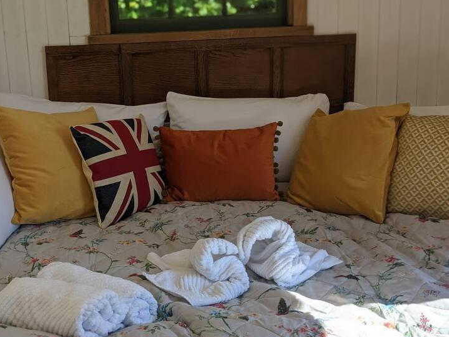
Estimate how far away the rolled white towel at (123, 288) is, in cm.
165.3
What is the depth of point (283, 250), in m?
1.890
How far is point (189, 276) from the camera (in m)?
1.797
